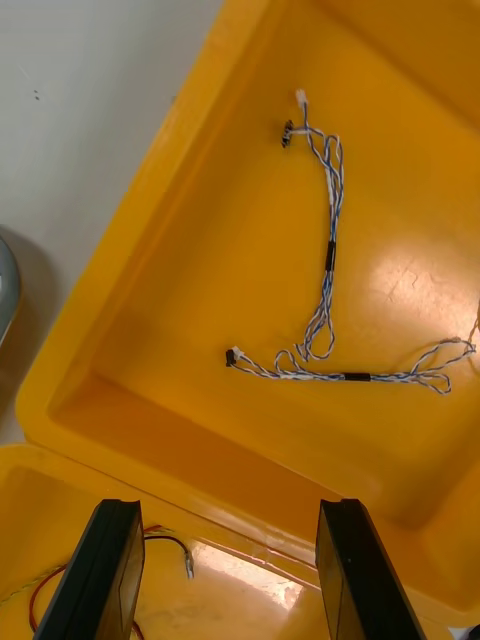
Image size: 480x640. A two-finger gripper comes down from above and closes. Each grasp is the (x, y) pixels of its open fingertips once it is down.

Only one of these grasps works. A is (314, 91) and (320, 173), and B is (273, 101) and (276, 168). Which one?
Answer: A

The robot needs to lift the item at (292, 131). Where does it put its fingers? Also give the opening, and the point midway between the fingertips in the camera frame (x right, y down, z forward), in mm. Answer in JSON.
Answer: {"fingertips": [[286, 165], [304, 111]], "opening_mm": 33, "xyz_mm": [39, -111, 240]}

